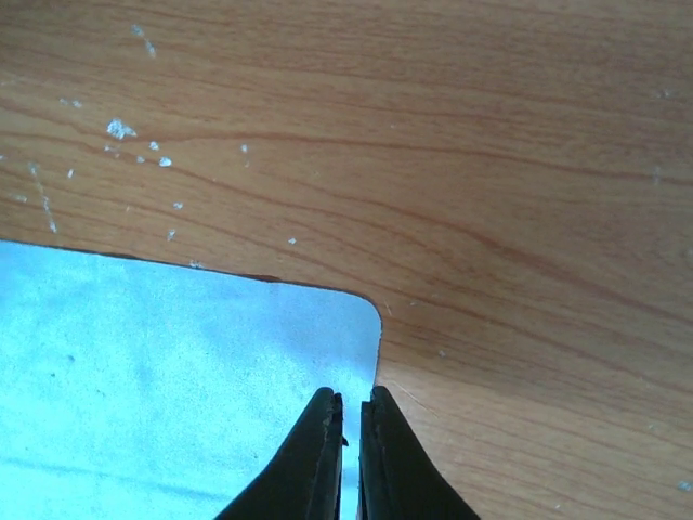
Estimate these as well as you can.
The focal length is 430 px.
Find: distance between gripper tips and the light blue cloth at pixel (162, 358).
Distance from the claw tips to the light blue cloth at pixel (162, 358) is estimated at 6.7 centimetres.
